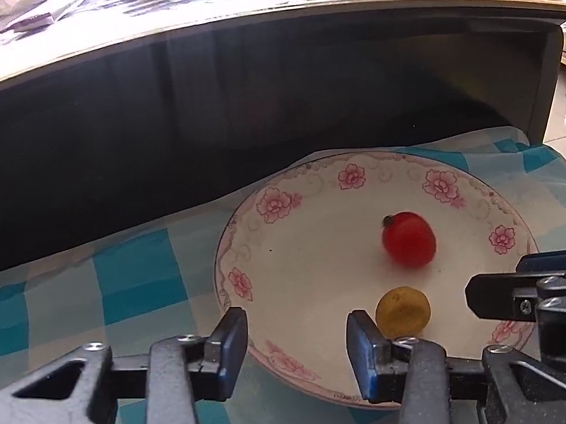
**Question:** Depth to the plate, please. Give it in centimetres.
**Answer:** 22.3cm

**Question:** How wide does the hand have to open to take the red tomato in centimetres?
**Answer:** 2.9cm

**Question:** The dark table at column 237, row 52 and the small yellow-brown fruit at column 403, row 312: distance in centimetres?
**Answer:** 16.4cm

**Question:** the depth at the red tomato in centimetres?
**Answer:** 22.8cm

